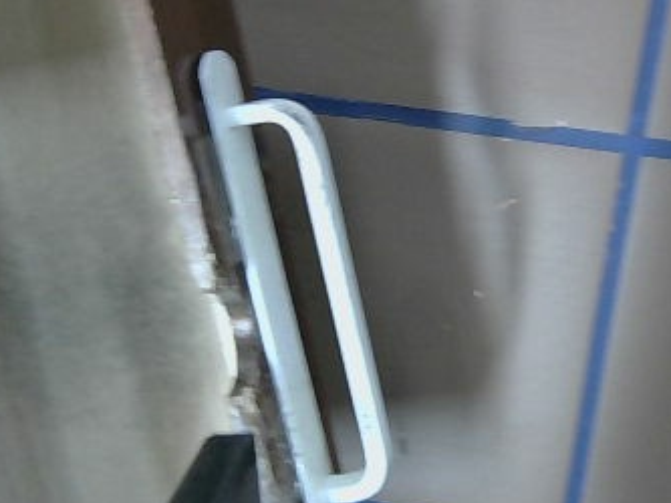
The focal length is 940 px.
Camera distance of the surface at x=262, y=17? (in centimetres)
Around 51.1 centimeters
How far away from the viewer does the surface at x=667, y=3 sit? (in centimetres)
Around 43.9 centimeters
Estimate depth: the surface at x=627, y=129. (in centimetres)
Around 46.2 centimeters
